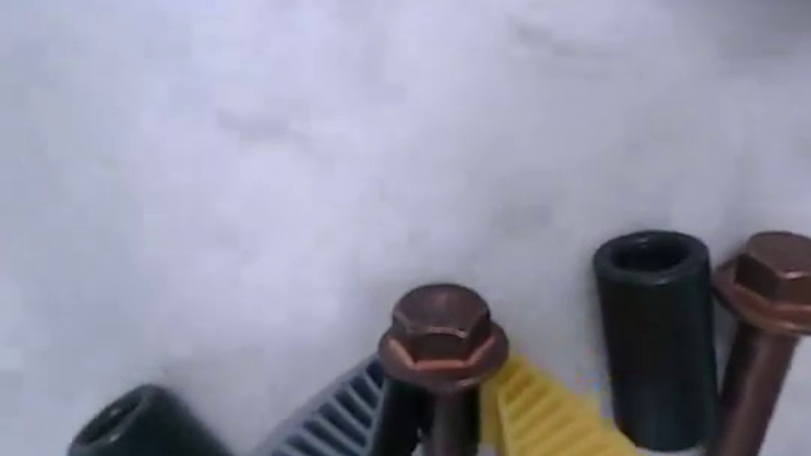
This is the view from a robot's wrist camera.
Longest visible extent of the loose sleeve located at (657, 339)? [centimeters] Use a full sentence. A ruler laid along the loose sleeve located at (657, 339) would read about 3.8 centimeters.
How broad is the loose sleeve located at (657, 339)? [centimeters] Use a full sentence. The loose sleeve located at (657, 339) has a width of 1.7 centimeters.
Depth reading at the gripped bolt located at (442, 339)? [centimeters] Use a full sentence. The distance from the camera to the gripped bolt located at (442, 339) comes out to 9.8 centimeters.
